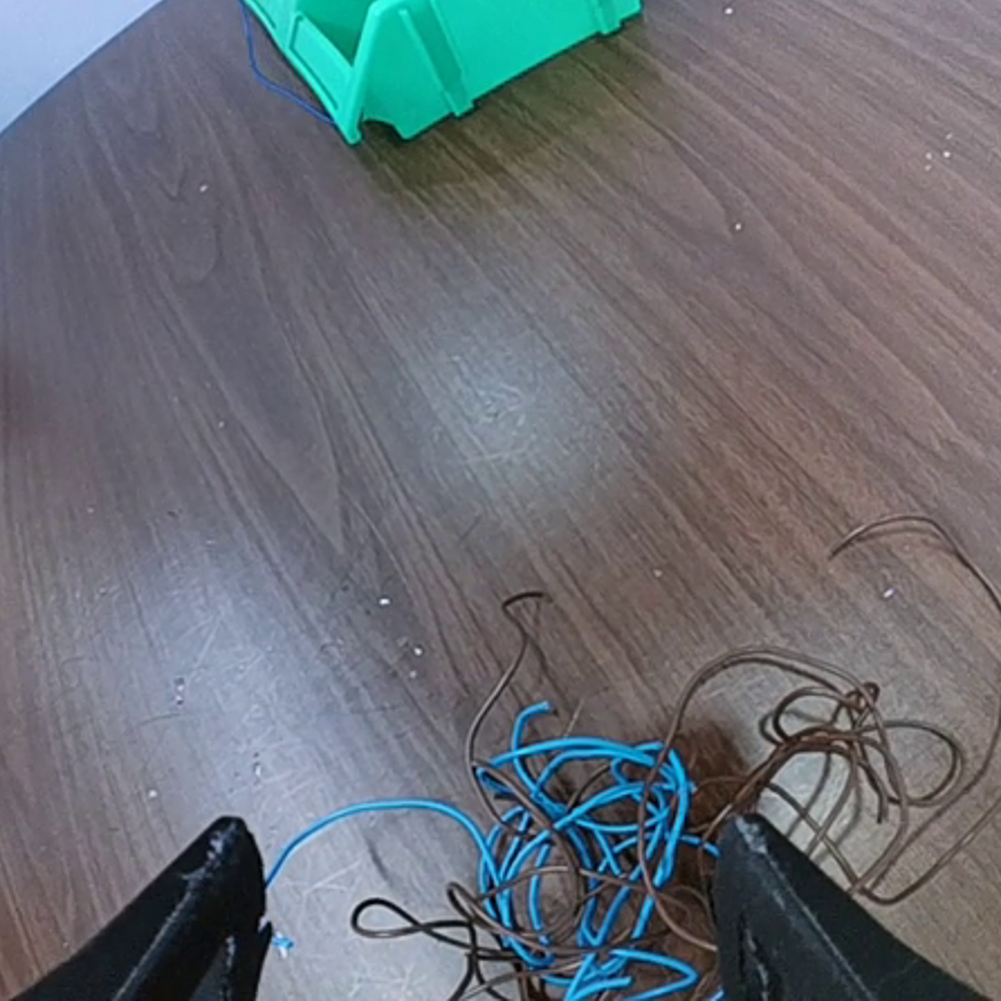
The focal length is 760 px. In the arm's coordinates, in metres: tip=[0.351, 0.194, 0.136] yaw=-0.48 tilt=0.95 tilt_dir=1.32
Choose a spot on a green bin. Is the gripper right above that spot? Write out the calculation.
Green bin: pixel (402, 19)
Where the gripper would land: (615, 847)
Error right in the picture ~ -0.047 m
Error up in the picture ~ 0.311 m
Picture right, in the arm's axes = (cos(yaw), sin(yaw)) = (cos(-0.48), sin(-0.48)) = (0.887, -0.462)
Picture up, in the arm's axes = (-sin(yaw), cos(yaw)) = (0.462, 0.887)
Move = error right * picture right + error up * picture up = -0.047 * (0.887, -0.462) + 0.311 * (0.462, 0.887) = (0.102, 0.298) m
Target = tip + move = (0.351, 0.194) + (0.102, 0.298) = (0.453, 0.492) m
Length of the move = sqrt(0.102**2 + 0.298**2) = 0.315 m
Lined up (within 0.02 m)? 0.315 >= 0.02, so no
